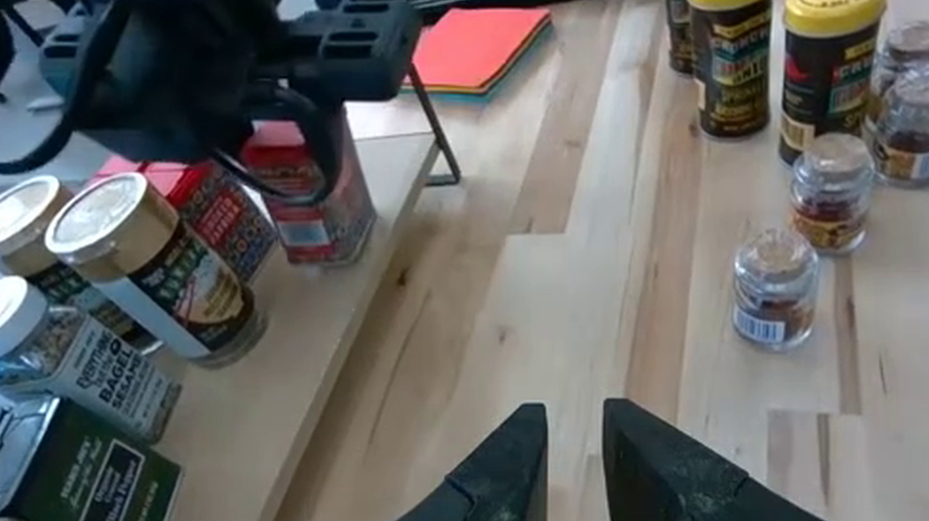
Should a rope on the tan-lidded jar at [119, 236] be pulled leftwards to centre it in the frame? no
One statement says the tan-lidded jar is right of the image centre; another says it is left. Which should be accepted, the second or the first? the second
